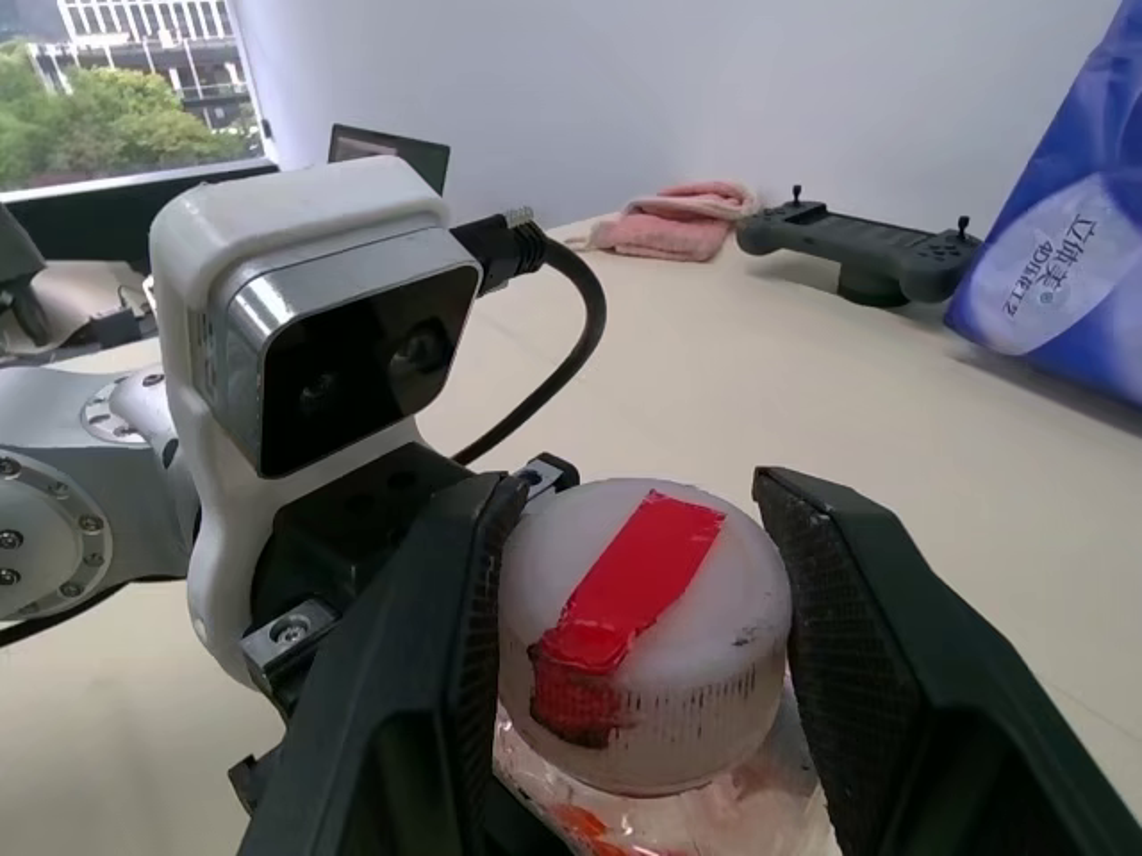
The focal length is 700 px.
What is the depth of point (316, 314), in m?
0.105
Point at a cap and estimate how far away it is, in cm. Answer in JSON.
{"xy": [641, 625], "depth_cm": 7.6}
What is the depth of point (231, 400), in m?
0.119
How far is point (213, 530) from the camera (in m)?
0.146
